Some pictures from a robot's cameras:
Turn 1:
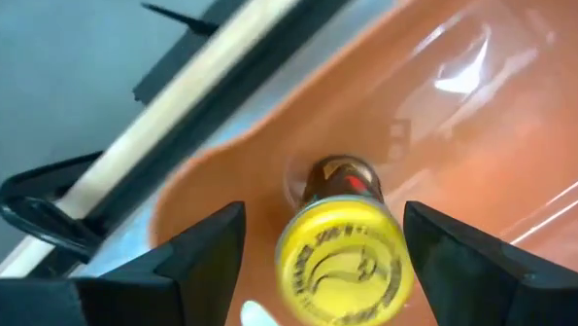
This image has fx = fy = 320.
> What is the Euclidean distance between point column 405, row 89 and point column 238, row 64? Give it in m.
Looks like 0.11 meters.
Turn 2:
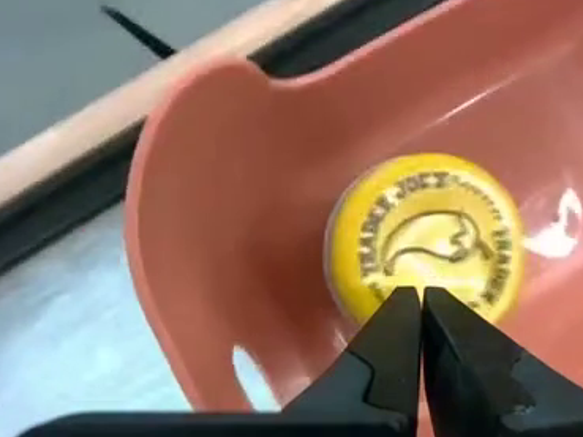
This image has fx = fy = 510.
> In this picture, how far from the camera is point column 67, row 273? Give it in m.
I'd say 0.24 meters.
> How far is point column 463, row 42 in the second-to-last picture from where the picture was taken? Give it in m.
0.19 meters.
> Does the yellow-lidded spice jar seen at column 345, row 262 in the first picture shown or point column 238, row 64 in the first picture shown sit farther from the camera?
Point column 238, row 64 in the first picture shown is farther.
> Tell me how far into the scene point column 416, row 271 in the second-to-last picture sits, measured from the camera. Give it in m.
About 0.09 meters.
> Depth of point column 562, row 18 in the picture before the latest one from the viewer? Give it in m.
Roughly 0.18 meters.
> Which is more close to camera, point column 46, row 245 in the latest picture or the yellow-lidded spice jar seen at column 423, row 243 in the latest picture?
That's the yellow-lidded spice jar seen at column 423, row 243 in the latest picture.
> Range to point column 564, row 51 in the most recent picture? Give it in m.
I'd estimate 0.22 meters.
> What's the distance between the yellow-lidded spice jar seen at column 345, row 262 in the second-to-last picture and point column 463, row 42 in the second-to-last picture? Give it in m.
I get 0.16 meters.
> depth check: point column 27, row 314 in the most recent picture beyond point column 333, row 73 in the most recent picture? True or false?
True
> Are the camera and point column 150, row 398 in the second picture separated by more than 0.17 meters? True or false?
True
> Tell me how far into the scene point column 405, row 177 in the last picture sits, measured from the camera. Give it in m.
Looks like 0.15 meters.
